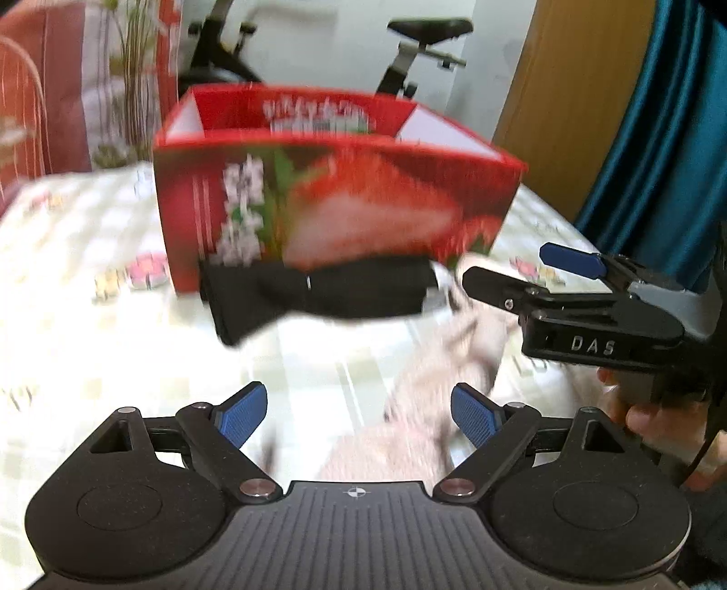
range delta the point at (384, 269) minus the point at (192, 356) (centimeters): 5.5
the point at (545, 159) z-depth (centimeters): 67.7
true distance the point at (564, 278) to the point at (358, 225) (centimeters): 30.5
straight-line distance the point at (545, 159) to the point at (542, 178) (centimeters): 5.3
